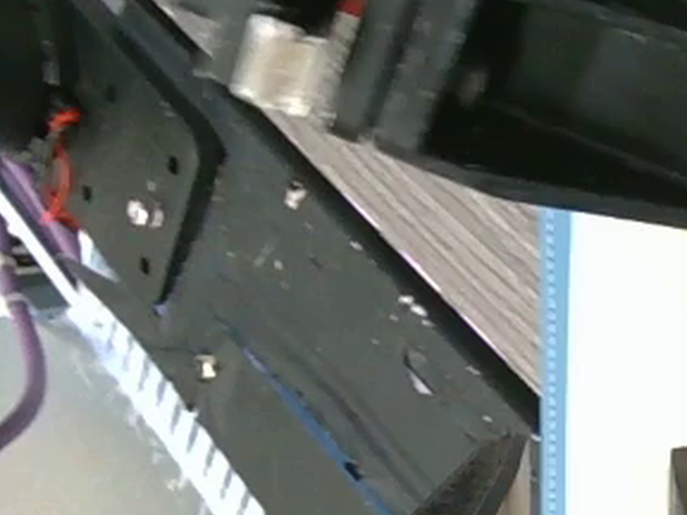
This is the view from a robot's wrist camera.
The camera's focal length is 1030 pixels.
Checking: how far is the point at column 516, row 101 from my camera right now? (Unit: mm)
Looks like 126 mm.
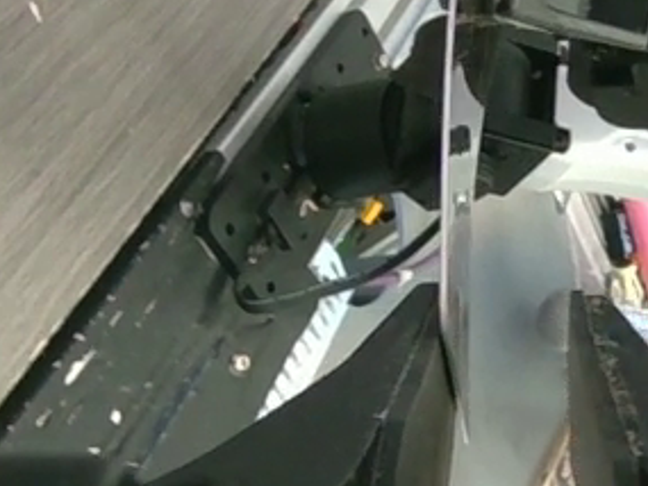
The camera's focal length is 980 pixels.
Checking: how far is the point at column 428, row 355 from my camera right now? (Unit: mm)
Looks like 122 mm.
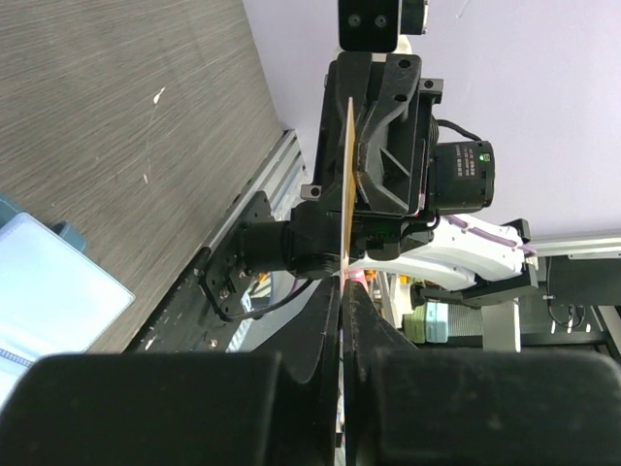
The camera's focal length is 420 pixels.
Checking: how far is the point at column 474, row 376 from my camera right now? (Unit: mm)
Looks like 32 mm.
